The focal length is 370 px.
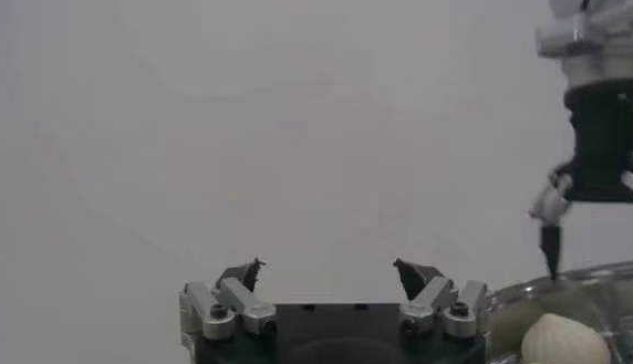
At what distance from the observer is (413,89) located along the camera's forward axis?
64.5 centimetres

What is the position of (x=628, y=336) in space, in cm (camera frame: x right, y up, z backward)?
(34.2, -17.0, -40.4)

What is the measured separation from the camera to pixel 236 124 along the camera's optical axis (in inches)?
23.57

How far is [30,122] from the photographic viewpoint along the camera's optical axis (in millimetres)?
560

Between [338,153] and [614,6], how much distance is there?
15.08 inches

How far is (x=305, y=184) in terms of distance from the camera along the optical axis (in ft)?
1.980

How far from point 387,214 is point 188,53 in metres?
0.421

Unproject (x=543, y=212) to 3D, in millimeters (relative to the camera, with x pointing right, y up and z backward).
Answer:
(241, -33, -390)

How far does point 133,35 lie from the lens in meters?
0.577

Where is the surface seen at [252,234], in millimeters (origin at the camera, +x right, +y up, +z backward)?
(-103, -84, -585)

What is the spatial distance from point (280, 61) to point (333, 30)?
10.9cm

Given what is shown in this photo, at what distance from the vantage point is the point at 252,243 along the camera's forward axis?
1.916 ft

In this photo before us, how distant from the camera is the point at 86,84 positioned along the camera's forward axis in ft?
1.878

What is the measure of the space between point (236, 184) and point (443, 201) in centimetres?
35.1

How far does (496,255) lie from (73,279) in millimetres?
689

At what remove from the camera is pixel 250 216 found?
0.588 m

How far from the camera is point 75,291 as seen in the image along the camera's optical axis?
547mm

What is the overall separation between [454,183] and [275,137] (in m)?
0.318
